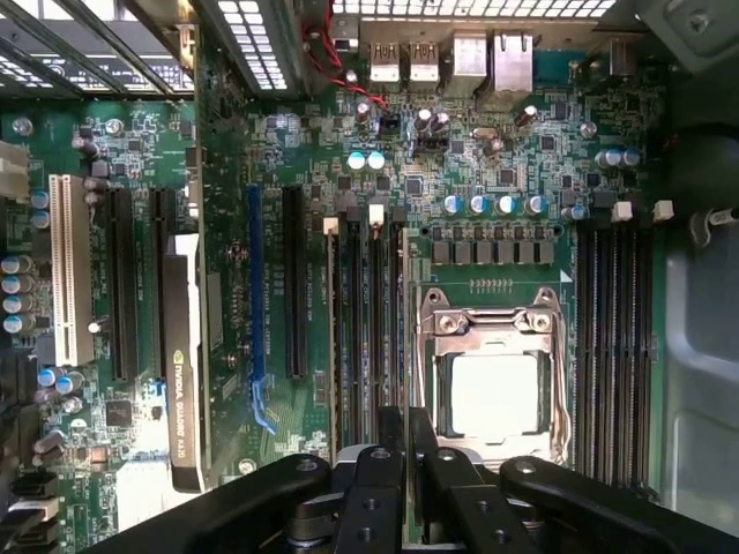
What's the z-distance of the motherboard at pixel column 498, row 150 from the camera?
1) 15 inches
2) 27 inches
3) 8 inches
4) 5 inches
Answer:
3)
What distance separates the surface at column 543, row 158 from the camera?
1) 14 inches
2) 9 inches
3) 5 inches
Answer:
2)
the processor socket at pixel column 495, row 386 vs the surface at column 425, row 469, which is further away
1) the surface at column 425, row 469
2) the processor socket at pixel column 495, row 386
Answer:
2)
